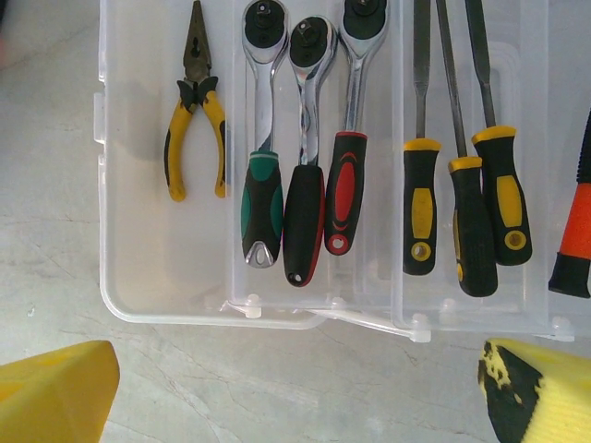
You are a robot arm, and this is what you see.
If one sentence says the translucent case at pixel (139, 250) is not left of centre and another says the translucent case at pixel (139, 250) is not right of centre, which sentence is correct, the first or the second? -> the second
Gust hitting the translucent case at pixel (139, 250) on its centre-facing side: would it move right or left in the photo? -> left
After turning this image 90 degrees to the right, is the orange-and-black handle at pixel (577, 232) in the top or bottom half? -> bottom
